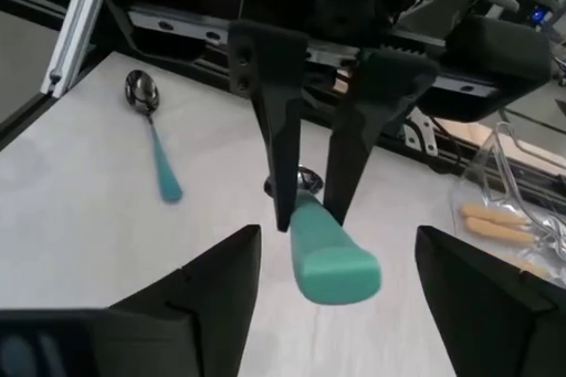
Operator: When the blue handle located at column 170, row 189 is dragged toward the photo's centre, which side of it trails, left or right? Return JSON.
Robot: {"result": "left"}
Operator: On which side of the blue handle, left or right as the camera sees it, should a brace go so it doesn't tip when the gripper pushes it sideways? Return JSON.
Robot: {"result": "left"}
